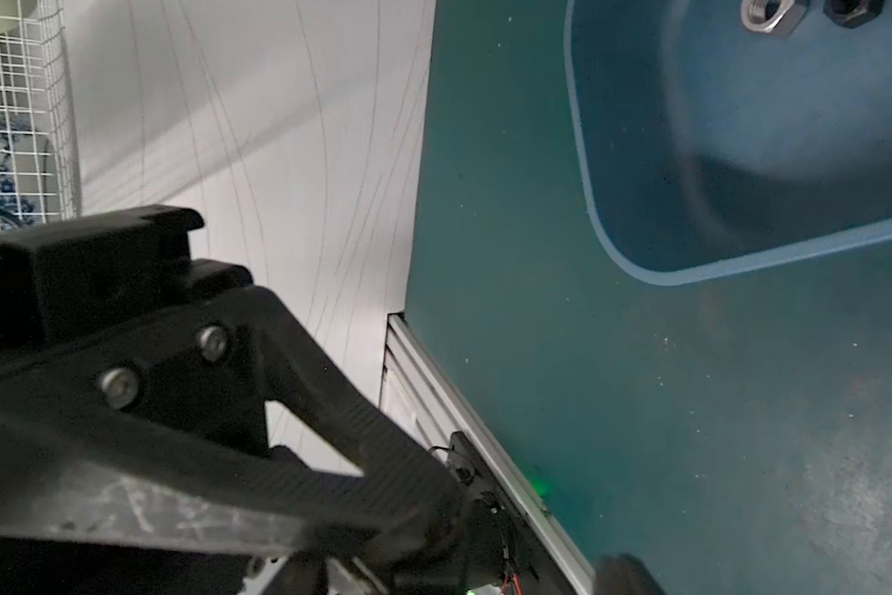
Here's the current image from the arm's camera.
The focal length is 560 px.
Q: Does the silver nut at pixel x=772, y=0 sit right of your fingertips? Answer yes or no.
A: Yes
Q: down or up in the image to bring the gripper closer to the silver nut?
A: Up
